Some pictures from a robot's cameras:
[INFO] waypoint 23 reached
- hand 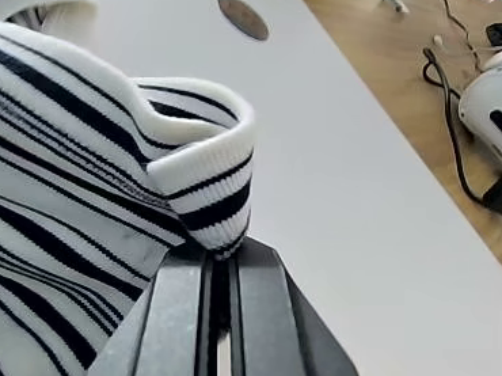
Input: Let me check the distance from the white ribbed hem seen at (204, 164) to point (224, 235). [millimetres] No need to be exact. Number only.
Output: 15
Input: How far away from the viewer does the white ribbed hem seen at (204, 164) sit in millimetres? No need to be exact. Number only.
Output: 77
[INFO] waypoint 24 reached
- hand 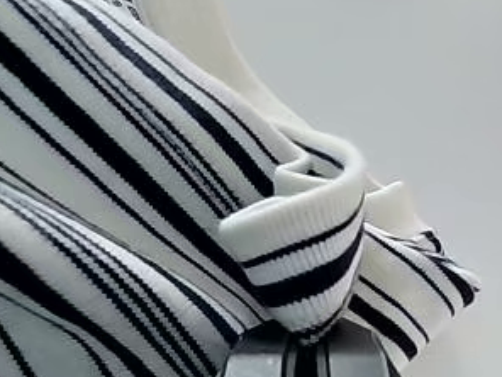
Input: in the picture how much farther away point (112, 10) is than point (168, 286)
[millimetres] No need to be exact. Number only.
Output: 32
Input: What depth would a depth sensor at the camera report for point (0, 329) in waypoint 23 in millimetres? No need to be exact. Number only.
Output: 105
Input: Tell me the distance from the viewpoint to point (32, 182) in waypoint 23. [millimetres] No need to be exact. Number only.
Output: 93
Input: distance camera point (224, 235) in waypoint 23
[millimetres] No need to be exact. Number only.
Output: 82
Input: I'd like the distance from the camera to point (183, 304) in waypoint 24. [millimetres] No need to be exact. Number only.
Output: 96
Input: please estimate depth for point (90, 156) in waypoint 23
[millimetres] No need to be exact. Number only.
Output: 91
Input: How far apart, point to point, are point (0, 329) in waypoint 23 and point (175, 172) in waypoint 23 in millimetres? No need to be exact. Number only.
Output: 73
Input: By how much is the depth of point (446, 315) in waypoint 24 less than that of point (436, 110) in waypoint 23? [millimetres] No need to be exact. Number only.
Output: 374
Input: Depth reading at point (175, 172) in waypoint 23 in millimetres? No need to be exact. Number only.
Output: 77
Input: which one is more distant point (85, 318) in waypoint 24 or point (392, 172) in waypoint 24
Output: point (392, 172) in waypoint 24
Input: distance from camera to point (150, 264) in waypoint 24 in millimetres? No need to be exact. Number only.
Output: 100
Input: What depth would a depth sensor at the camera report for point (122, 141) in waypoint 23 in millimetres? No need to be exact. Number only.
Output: 90
